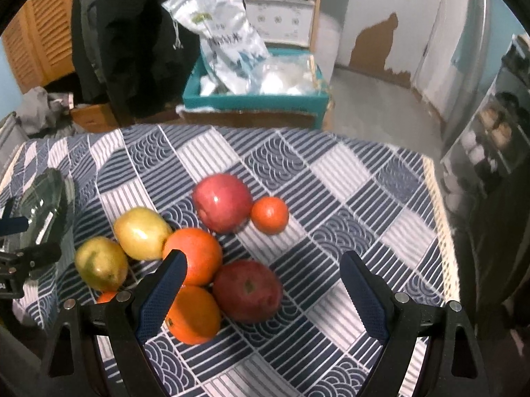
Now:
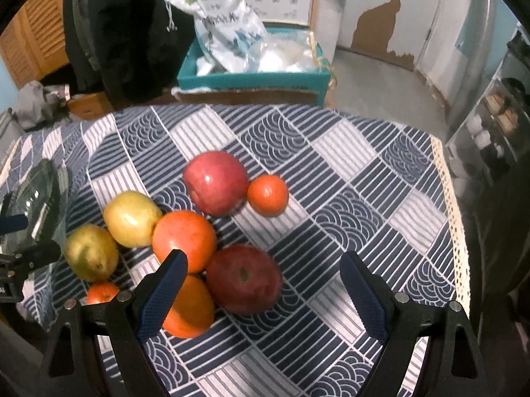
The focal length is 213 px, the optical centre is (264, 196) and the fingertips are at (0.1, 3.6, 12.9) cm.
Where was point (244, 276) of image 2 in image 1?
[249, 288]
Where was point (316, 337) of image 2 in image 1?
[313, 344]
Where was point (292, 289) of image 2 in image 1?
[291, 300]
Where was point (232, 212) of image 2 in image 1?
[237, 230]
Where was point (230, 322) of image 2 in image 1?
[233, 330]
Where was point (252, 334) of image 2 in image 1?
[254, 341]
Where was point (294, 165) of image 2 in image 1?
[294, 186]
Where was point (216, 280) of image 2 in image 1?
[222, 292]
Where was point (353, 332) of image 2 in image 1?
[348, 340]
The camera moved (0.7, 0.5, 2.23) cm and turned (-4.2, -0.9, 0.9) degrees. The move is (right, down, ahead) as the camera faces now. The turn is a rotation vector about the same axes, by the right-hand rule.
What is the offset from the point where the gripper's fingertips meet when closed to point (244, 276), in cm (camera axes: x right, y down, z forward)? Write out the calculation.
In image 1: (249, 288)
Lens distortion: small
With the camera's turn undone = (249, 288) rotated by (4.2, 0.9, -0.9) degrees = (254, 270)
Disparity in x = 254 - 244 = 10 px
Pixels from centre = 254 - 264 = -10 px
Depth = (focal length · move right - pixels from centre · move ahead) / disparity = (213 · 0.7 - (-10) · 2.23) / 10 = (149.1 - (-22.3)) / 10 = 171.4 / 10 = 17.1 cm
Right of the camera ≈ -1.6 cm
Down from the camera ≈ 6.7 cm
From the fingertips = (right, down, depth) - fingertips = (-1.6, 6.7, 17.1) - (0.1, 3.6, 12.9) = (-1.7, 3.1, 4.2) cm
Between the fingers? no
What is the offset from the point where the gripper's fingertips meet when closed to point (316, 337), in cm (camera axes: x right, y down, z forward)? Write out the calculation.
In image 1: (313, 344)
Lens distortion: too large to triangulate
Estimated depth ≈ 18.4 cm
Right of the camera ≈ 5.5 cm
Down from the camera ≈ 14.8 cm
From the fingertips = (right, down, depth) - fingertips = (5.5, 14.8, 18.4) - (0.1, 3.6, 12.9) = (5.4, 11.2, 5.5) cm
Between the fingers? no
